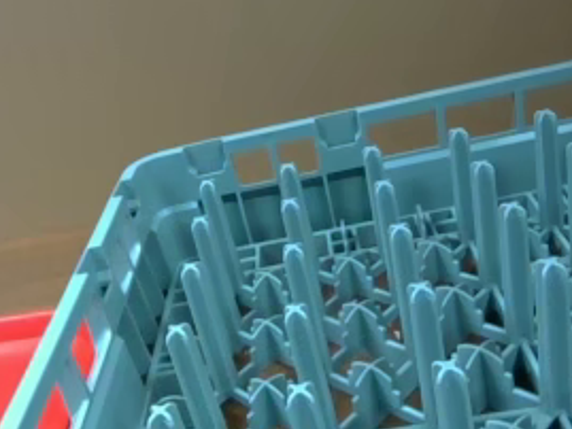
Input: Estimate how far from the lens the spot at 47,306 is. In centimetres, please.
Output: 53.1 centimetres
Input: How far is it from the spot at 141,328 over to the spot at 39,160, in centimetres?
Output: 27.5 centimetres
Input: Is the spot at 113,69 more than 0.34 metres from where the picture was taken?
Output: yes
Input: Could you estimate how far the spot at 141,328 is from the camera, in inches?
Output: 16.6 inches
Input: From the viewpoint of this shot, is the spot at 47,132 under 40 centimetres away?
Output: no
